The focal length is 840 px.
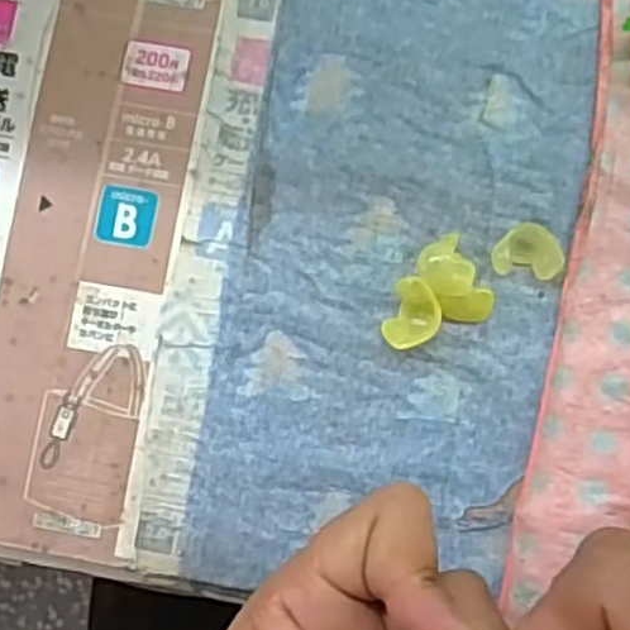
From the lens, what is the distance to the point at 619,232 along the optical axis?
11.01 inches

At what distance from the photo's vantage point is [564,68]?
0.288 metres

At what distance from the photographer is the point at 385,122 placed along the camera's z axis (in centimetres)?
29.6

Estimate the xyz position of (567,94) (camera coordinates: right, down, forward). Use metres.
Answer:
(0.089, -0.078, 0.287)

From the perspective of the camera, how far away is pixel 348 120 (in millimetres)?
298

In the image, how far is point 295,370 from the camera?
0.294m

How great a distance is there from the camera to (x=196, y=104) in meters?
0.308

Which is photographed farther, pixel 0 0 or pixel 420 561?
pixel 0 0

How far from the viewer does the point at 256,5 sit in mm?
308

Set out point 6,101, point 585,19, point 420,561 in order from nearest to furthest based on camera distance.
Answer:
point 420,561
point 585,19
point 6,101

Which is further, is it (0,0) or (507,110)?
(0,0)

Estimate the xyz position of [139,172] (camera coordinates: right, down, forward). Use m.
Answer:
(-0.062, -0.051, 0.308)

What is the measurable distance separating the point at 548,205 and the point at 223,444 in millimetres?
140

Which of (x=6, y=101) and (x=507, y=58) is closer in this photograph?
(x=507, y=58)

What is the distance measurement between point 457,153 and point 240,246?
8.3 cm

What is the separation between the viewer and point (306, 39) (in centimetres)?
30.3

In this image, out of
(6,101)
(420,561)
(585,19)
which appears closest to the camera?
(420,561)

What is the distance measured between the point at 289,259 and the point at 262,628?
123 millimetres

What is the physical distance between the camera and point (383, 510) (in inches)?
9.13

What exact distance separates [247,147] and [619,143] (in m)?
0.131

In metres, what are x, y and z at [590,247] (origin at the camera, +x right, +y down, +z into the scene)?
(0.095, -0.024, 0.281)

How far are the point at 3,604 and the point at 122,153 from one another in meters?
0.952

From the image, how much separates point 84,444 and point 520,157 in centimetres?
18.4
